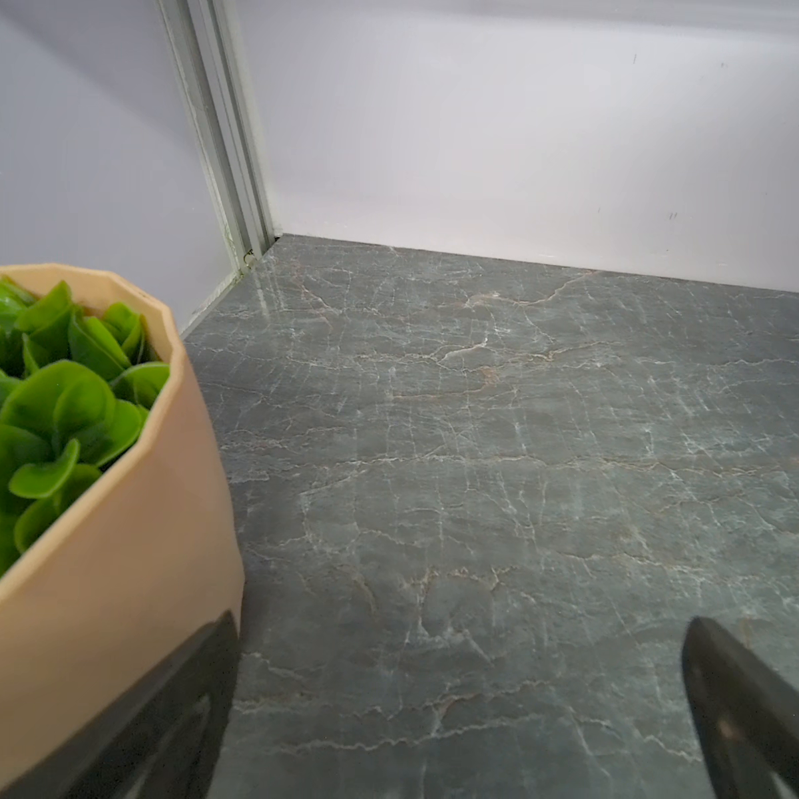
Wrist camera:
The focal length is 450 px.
The horizontal offset in the image from the tool tip to the green plant at pixel <52, 424> is ten centimetres left.
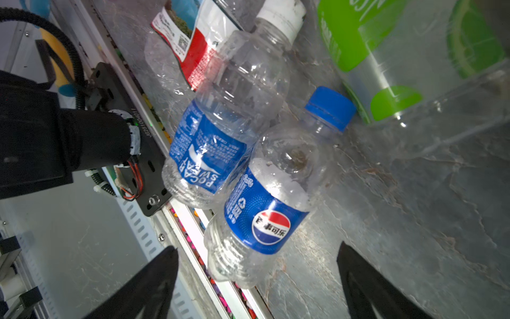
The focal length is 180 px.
The horizontal offset in the image from the tool tip to the crumpled Pocari Sweat bottle at pixel <210, 154> is three centimetres left.
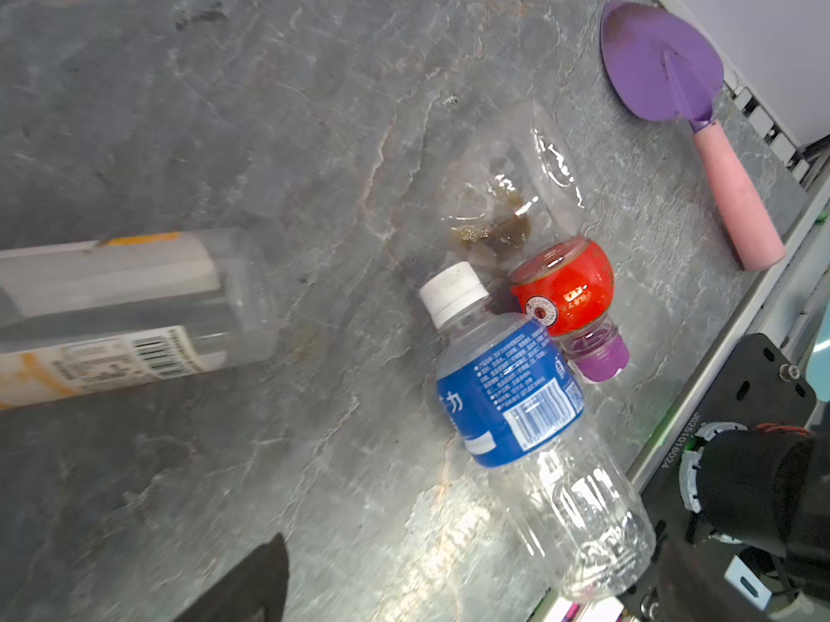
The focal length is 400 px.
The horizontal offset in the image from the tool tip to the red-label bottle at pixel <564, 294> is five centimetres right.
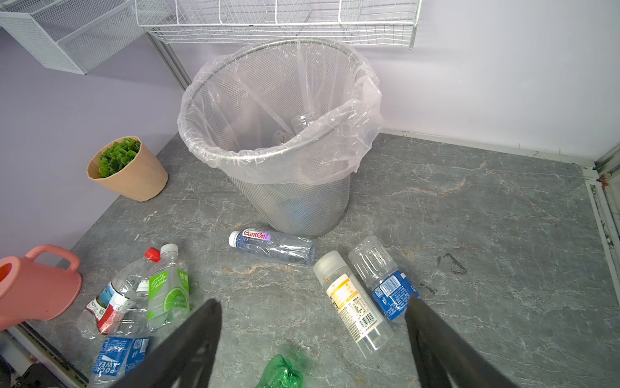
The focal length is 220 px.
The horizontal offset in the image from the tool tip to the pale-labelled bottle at pixel <352, 302> is seven centimetres right.
